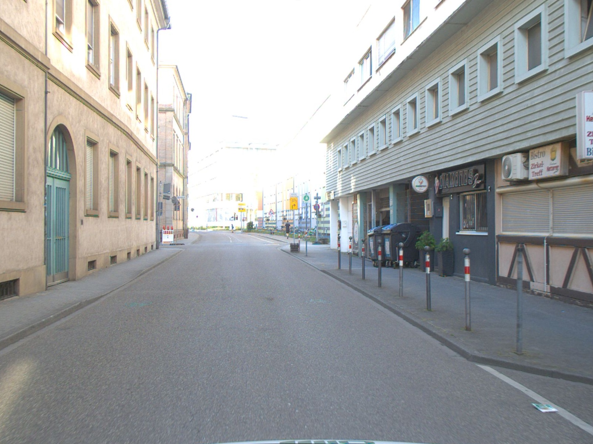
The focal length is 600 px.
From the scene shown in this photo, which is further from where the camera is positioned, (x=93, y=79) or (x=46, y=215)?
(x=93, y=79)

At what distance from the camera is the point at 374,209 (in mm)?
26741

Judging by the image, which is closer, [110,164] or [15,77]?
[15,77]

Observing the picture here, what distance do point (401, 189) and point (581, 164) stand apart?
12.1 meters

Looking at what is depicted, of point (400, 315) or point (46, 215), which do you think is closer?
point (400, 315)

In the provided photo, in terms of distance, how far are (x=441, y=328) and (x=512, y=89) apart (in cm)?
633

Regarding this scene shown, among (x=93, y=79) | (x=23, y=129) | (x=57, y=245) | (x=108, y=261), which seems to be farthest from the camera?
(x=108, y=261)

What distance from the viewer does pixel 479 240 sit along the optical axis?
1529 cm

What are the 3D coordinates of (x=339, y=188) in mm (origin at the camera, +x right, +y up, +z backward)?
(2368, 1787, -33111)

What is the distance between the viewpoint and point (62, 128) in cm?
1552

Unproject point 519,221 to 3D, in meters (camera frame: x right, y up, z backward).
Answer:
(5.01, 0.00, -13.44)

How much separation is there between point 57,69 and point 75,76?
1.56 metres

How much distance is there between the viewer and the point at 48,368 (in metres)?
6.71

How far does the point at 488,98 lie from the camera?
1386cm

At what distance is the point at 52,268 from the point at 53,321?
580cm

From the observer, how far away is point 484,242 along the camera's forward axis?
49.6ft

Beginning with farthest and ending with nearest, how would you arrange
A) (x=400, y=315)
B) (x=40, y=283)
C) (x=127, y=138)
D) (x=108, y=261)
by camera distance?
(x=127, y=138) > (x=108, y=261) > (x=40, y=283) > (x=400, y=315)

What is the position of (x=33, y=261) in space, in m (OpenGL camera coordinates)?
(-5.65, -0.81, -12.85)

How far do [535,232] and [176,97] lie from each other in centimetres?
4246

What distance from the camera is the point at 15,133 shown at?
40.1 ft

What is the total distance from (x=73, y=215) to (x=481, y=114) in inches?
436

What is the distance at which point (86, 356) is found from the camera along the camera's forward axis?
7285 mm

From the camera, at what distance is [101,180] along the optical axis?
19.2m
